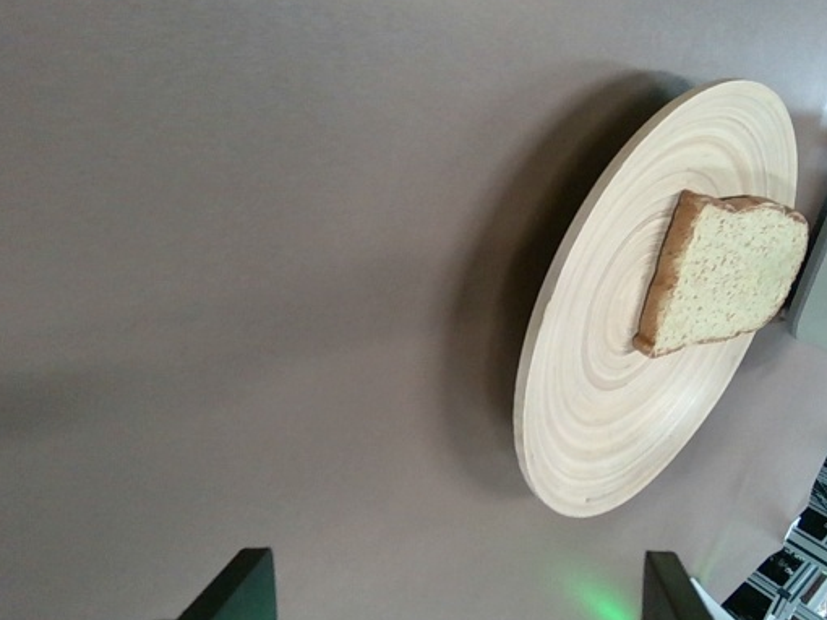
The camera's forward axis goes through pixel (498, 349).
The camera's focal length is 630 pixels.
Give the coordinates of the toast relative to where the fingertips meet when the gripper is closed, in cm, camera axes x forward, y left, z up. [27.2, -16.7, 11.7]
